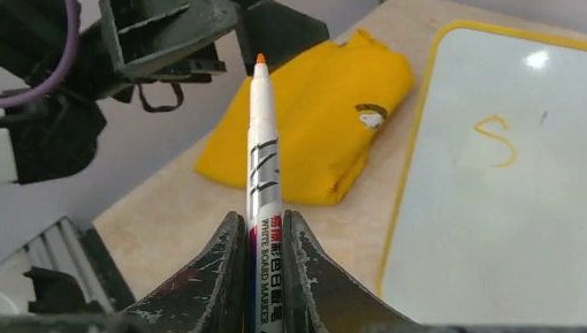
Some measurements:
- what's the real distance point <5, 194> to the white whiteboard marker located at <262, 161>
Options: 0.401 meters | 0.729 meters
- 0.729 meters
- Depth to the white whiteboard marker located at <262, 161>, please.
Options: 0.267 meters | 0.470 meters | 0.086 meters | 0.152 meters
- 0.152 meters
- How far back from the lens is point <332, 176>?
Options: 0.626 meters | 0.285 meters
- 0.626 meters
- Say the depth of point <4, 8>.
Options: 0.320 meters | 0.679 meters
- 0.320 meters
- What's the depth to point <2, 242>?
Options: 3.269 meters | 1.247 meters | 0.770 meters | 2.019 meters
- 0.770 meters
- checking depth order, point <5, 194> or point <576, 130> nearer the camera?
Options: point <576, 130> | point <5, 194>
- point <576, 130>
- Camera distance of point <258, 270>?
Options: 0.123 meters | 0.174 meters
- 0.123 meters
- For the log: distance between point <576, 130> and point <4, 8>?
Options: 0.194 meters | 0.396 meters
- 0.396 meters
